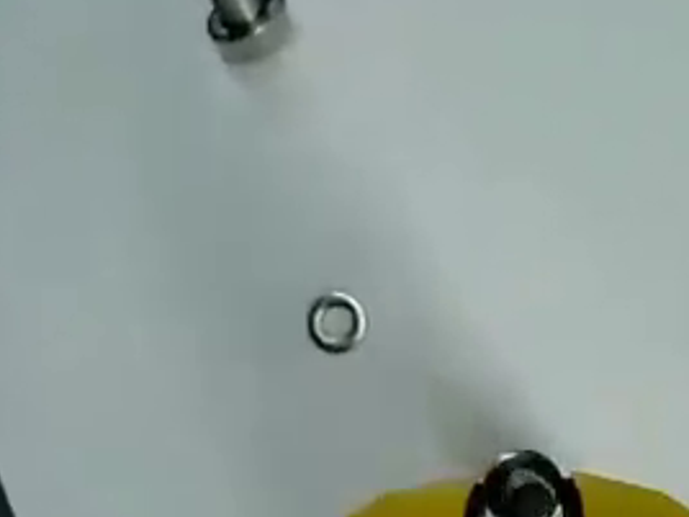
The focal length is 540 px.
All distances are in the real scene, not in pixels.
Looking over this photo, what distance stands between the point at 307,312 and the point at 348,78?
9.1 centimetres

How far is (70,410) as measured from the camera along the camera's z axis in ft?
0.62

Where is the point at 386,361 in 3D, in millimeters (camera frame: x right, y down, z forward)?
(12, 31, 161)

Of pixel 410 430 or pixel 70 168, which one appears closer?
pixel 410 430

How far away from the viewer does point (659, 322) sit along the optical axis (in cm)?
14.0

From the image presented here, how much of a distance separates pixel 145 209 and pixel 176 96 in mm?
54

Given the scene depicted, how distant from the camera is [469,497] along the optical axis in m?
0.10

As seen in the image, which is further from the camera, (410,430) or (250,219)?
(250,219)

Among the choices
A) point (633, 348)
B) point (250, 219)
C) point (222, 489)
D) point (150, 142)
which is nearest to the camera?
point (633, 348)

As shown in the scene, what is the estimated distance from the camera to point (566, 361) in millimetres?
145

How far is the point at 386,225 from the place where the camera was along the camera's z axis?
0.18 meters

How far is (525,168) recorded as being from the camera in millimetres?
169

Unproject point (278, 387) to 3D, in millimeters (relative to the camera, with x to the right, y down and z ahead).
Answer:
(-22, 40, 168)

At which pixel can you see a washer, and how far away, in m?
(520, 492), 0.114 m

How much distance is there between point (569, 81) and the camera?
6.92 inches

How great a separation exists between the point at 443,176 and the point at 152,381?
124mm

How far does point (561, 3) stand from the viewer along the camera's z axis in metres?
0.19

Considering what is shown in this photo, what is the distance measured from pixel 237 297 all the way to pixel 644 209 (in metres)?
0.14
